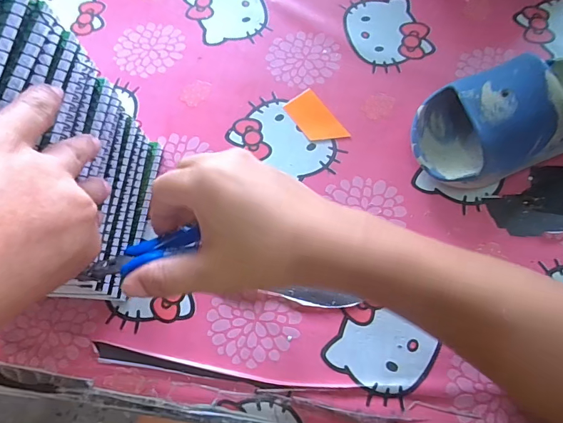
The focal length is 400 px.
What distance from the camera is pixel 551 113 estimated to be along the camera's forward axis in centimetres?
25.9

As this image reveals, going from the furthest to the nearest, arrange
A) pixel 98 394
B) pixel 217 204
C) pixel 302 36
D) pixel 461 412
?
pixel 302 36 → pixel 98 394 → pixel 461 412 → pixel 217 204

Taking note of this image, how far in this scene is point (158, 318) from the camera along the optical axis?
11.86 inches

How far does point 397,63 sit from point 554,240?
0.197m

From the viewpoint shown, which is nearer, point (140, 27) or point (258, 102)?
point (258, 102)

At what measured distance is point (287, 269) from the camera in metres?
0.199

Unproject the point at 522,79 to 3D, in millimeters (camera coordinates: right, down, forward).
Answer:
(171, -93, 269)

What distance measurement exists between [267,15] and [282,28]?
0.87 inches

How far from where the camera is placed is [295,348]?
11.03 inches

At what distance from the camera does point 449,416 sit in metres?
0.251

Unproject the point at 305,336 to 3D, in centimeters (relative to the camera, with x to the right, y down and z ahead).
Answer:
(1.7, 8.8, 28.2)

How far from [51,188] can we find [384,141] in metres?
0.245

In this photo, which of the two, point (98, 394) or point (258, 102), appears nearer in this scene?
point (98, 394)

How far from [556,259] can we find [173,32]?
0.389m

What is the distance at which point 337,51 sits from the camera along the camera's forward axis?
36.6 cm

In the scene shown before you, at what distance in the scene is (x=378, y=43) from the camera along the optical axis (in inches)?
14.26

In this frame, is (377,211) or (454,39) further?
(454,39)

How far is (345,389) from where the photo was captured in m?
0.266

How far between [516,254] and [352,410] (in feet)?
0.532

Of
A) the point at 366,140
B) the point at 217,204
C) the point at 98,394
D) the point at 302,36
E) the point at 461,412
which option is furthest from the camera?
the point at 302,36

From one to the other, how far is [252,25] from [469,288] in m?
0.319

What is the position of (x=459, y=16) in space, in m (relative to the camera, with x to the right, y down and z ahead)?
(0.168, -0.183, 0.362)

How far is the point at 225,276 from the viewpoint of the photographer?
20.7 cm
